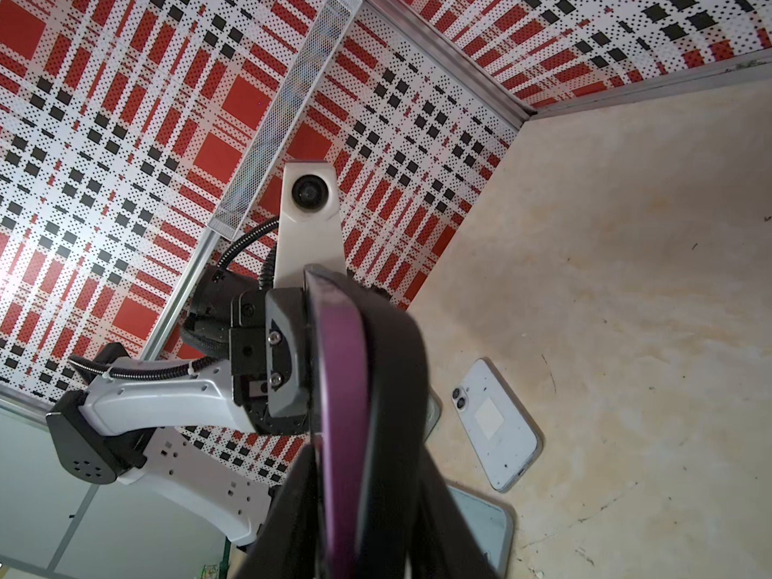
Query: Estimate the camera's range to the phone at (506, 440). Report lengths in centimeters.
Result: ~38.8 centimeters.
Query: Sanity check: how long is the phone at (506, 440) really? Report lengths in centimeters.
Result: ~14.1 centimeters.
